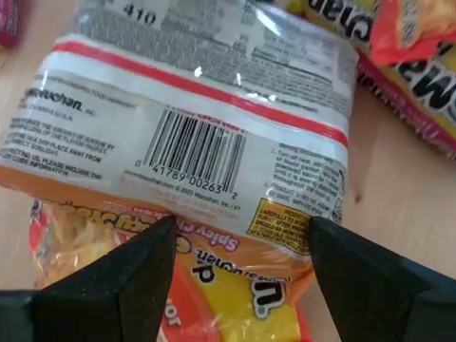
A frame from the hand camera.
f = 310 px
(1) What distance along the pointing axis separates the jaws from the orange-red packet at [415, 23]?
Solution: about 2.5 centimeters
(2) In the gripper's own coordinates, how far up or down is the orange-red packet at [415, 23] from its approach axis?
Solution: up: 6.9 centimeters
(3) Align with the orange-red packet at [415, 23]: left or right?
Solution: right
